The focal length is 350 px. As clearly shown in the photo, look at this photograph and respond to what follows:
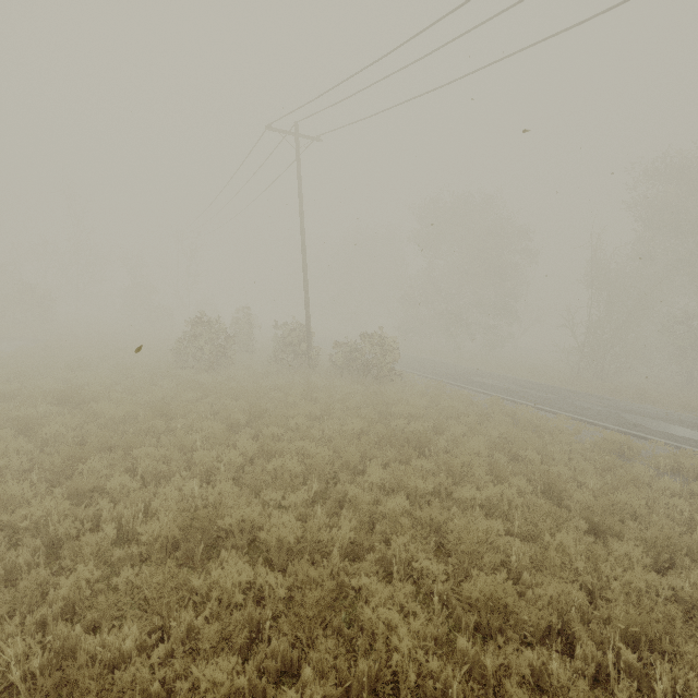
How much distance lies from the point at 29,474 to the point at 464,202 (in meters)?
35.0

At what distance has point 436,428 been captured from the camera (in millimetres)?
10984

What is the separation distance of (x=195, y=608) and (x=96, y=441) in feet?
17.6

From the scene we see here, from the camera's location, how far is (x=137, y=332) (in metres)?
27.7

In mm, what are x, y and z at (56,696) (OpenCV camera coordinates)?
(-2514, 2982, 2996)

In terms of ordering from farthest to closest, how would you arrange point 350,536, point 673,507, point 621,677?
point 673,507 → point 350,536 → point 621,677

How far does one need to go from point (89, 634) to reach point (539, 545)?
600 cm

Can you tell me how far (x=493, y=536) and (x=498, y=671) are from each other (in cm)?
245

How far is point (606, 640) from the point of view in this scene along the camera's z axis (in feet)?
13.3

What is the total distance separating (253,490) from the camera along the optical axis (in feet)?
22.4

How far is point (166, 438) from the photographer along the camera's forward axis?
329 inches

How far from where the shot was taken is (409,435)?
31.0ft

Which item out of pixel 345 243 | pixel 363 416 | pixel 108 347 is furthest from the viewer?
pixel 345 243

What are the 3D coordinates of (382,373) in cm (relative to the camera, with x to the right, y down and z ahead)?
(165, 121, 1727)

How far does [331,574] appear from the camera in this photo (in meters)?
4.82

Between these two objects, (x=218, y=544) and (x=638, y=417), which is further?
(x=638, y=417)

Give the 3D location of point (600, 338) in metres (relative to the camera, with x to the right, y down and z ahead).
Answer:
(17.10, -0.70, 23.73)

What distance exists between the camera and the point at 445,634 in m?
4.20

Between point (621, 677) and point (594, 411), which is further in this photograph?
point (594, 411)

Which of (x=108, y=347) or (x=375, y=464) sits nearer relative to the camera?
(x=375, y=464)

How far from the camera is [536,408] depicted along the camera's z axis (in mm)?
15539

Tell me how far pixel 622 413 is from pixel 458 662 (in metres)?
15.6
